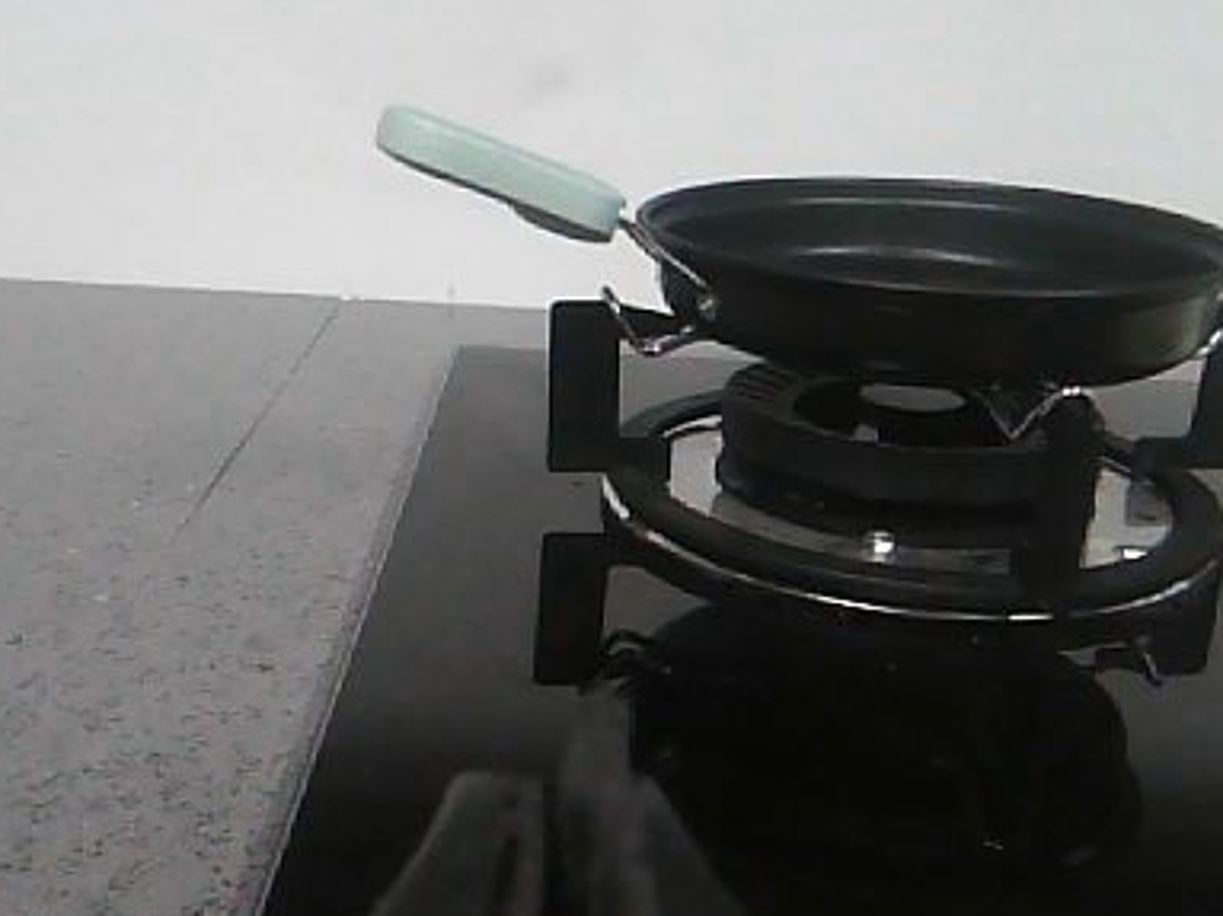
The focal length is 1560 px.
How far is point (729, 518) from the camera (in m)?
0.429
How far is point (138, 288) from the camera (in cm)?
72.5
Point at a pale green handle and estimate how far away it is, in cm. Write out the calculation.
Pixel: (573, 202)
Edges: (377, 126), (618, 221)
Size in pixels = √((618 - 377)² + (221 - 126)²) = 259 px
Real size ≈ 6.1 cm
Distance = focal length · real size / size in pixels = 1560 · 6.1 / 259 = 36.7 cm
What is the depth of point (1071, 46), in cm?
68.1
